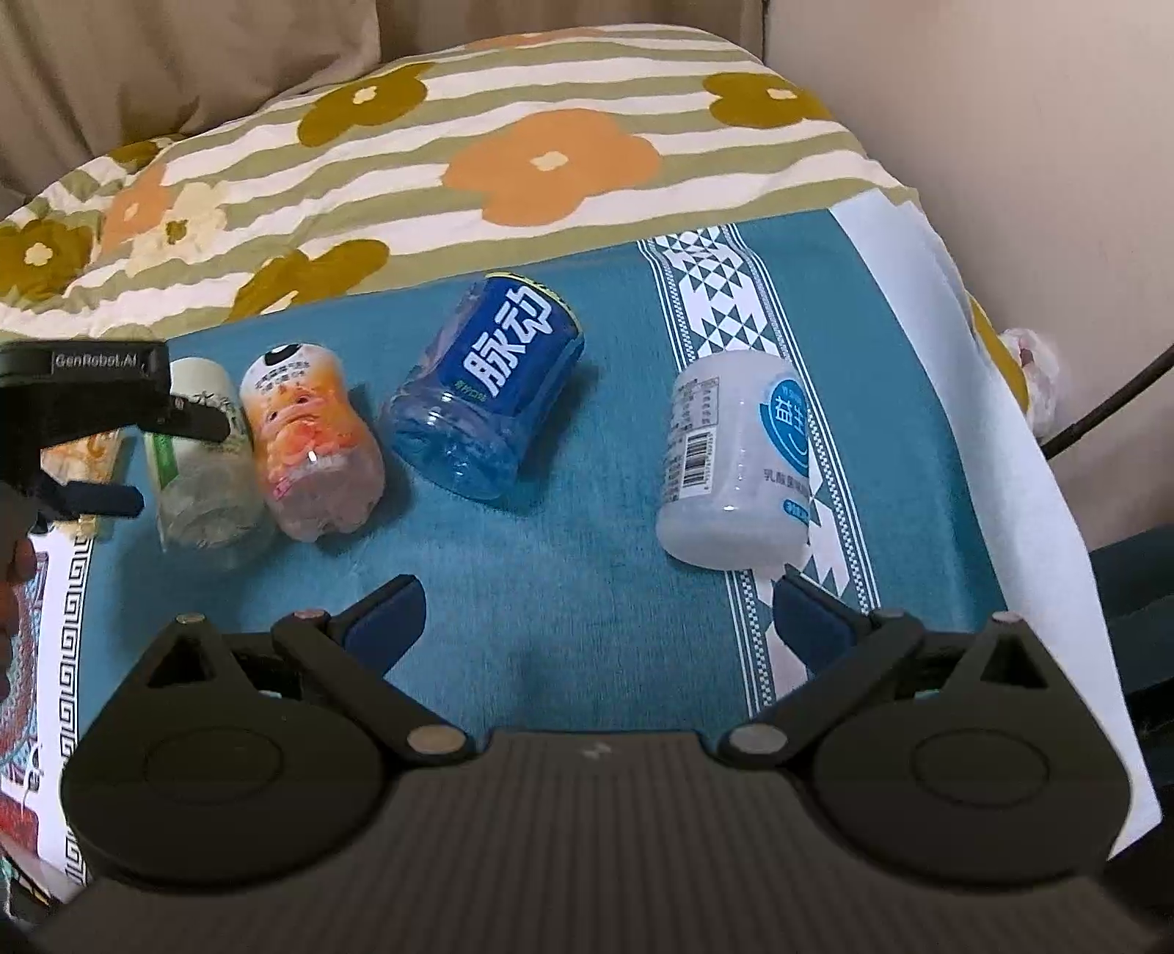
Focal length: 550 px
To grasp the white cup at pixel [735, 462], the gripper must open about 55mm.
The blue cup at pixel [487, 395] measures 58mm across.
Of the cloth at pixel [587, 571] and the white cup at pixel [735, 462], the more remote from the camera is the cloth.
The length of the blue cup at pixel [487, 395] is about 103mm.
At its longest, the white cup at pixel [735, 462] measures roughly 90mm.
